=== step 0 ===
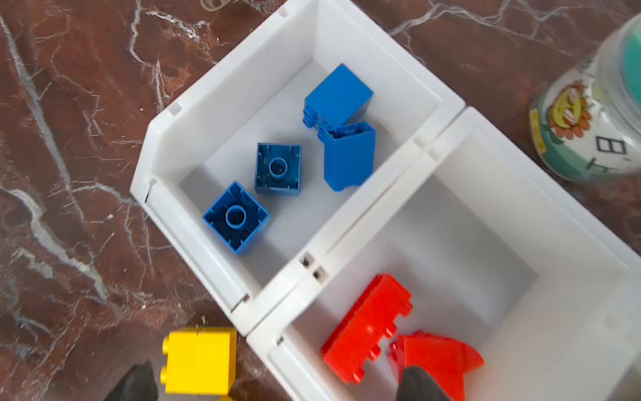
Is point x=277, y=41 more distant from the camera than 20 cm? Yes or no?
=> yes
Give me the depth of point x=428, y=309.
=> 28.6 cm
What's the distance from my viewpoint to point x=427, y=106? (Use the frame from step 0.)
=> 24.2 cm
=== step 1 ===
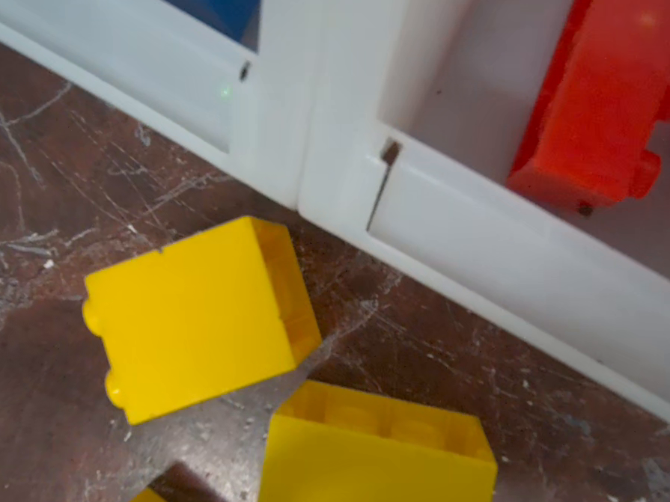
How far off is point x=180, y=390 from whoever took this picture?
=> 11.1 cm
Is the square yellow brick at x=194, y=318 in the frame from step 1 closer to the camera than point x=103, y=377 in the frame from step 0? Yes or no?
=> yes
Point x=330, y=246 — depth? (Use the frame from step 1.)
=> 13.8 cm
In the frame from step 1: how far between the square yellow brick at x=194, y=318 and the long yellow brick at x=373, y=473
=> 4.8 cm
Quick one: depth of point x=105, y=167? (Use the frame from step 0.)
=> 28.7 cm
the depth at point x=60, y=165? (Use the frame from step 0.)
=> 28.4 cm
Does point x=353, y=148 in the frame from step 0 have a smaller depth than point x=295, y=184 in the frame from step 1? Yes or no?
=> no
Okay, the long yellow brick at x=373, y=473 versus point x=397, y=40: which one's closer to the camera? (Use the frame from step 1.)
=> point x=397, y=40
